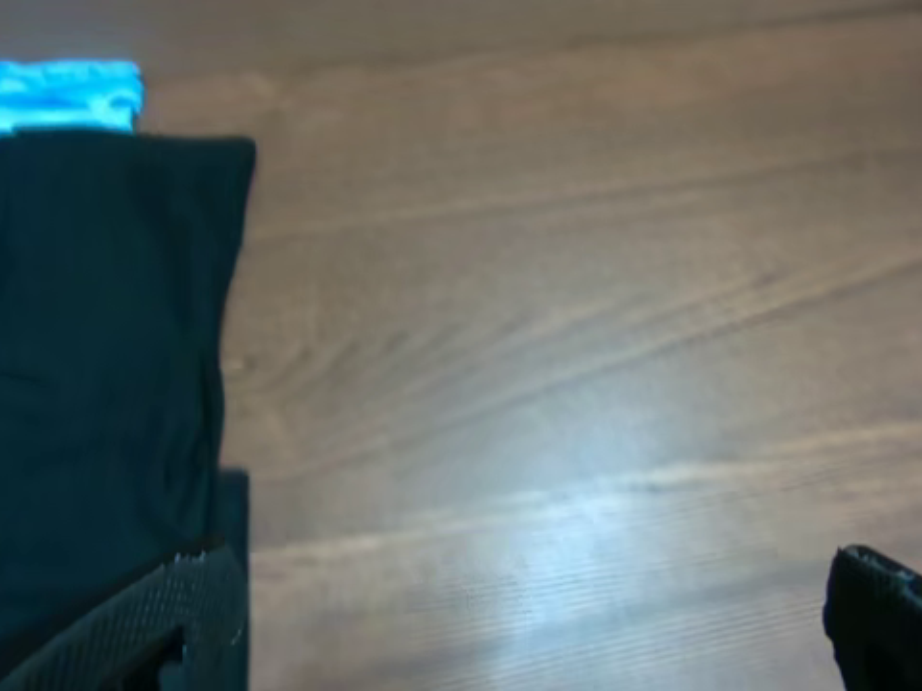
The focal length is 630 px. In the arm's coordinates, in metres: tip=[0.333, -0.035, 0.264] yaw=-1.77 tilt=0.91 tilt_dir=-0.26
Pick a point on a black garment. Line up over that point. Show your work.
Black garment: at (81, 221)
Where the gripper would land: (491, 625)
Error right in the image ≈ -0.279 m
Error up in the image ≈ 0.240 m
Image right, in the arm's axes = (cos(yaw), sin(yaw)) = (cos(-1.77), sin(-1.77)) = (-0.198, -0.980)
Image up, in the arm's axes = (-sin(yaw), cos(yaw)) = (0.980, -0.198)
Move = error right * image right + error up * image up = -0.279 * (-0.198, -0.980) + 0.240 * (0.980, -0.198) = (0.290, 0.226) m
Goal = tip + move = (0.333, -0.035) + (0.290, 0.226) = (0.623, 0.191) m
Distance to move = sqrt(0.290^2 + 0.226^2) = 0.368 m
Already lined up (within 0.02 m)? 0.368 >= 0.02, so no
